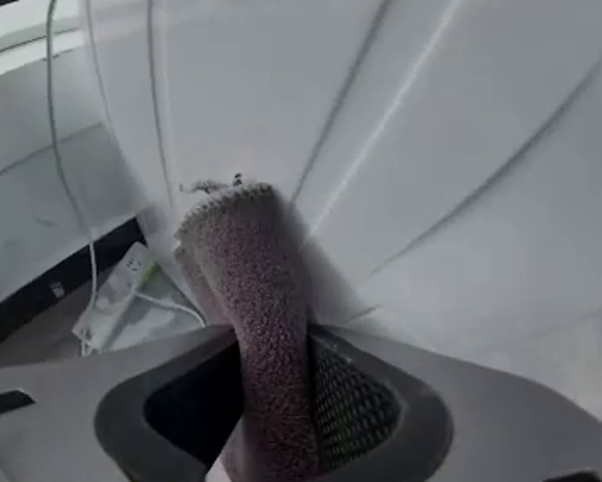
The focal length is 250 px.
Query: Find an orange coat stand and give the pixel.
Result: The camera can't see the orange coat stand from here.
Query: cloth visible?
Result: yes
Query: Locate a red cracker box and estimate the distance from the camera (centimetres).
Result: I can't tell, because I don't see any red cracker box.
